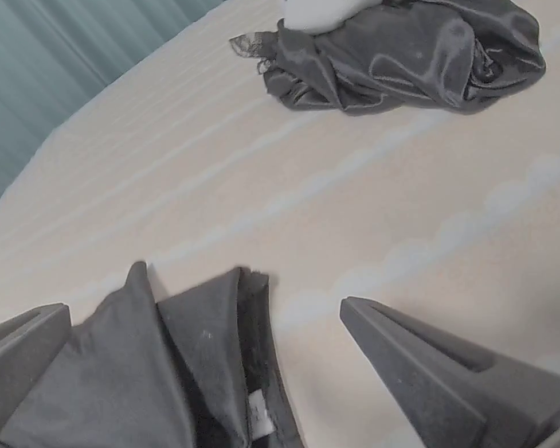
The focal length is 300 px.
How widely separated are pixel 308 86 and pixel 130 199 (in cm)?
23.4

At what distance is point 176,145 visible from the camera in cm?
34.3

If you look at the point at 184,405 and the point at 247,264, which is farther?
the point at 247,264

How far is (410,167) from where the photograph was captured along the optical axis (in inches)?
7.05

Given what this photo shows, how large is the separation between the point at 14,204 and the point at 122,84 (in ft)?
1.953

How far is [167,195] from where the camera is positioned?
0.286 m

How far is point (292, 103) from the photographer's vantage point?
0.863 ft

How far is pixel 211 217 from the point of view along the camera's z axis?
236 millimetres

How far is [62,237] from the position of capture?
0.352 metres

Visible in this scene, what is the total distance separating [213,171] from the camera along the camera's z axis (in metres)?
0.272

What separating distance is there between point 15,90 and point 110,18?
2.692 feet

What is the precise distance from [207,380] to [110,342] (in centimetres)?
9.4

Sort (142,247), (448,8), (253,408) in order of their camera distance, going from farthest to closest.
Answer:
(142,247) > (448,8) > (253,408)

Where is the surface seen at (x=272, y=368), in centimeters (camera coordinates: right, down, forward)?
(-0.1, 7.2, 14.9)

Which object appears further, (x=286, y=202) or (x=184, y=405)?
(x=286, y=202)

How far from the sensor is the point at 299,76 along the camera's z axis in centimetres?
24.2

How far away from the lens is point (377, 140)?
20.2 cm

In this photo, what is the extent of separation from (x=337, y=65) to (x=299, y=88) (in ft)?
0.152

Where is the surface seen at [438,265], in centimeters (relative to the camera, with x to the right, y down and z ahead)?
(7.7, 2.2, 14.3)

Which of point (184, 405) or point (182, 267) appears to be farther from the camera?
point (182, 267)

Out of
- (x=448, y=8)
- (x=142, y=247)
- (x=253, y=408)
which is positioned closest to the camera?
(x=253, y=408)

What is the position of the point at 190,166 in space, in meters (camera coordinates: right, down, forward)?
(-0.093, -0.060, 0.298)

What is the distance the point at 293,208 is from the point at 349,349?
9.6cm
